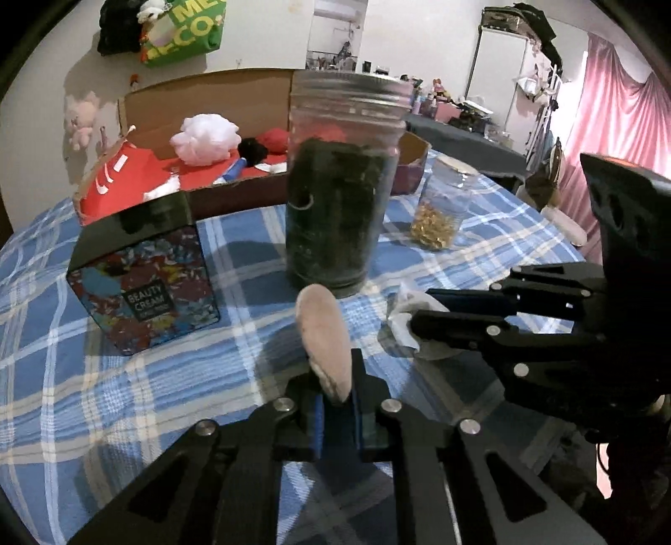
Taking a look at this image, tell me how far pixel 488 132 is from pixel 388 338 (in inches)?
65.32

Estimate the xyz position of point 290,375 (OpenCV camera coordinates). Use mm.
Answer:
(-22, 42, 122)

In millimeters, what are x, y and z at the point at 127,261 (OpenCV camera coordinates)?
(-87, -12, 81)

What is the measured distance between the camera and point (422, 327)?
0.14 m

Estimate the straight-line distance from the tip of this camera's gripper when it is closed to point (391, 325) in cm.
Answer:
3.8

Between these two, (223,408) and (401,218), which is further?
(401,218)

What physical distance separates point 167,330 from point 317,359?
0.297ft

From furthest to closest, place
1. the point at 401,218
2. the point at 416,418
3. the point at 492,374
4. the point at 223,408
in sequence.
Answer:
the point at 401,218 → the point at 492,374 → the point at 223,408 → the point at 416,418

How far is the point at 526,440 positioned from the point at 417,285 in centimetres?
13.3

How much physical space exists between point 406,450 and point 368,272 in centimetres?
13.5

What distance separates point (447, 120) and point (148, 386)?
1.70 metres

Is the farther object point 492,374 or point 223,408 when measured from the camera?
point 492,374

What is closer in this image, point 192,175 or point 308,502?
point 308,502

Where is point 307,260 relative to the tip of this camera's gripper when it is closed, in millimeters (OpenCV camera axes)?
(-16, -52, 14)

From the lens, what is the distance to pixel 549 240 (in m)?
0.29

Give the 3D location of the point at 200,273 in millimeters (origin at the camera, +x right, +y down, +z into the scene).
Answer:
(-64, -8, 110)

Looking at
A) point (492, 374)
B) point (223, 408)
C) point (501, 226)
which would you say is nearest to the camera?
point (223, 408)

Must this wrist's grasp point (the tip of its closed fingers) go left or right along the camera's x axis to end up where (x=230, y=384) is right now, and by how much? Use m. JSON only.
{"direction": "left", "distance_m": 0.051}

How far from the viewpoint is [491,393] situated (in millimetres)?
125

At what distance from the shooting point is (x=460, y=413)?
0.378ft

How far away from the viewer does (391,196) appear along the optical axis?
0.902 ft

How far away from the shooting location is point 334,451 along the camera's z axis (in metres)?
0.10

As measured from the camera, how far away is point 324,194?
11.4 centimetres

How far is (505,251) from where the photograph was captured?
0.781ft

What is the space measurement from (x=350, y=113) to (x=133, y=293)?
12.2cm

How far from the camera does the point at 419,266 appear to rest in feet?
0.65

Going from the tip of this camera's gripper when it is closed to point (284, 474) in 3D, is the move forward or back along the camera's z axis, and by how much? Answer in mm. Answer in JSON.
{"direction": "back", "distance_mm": 43}
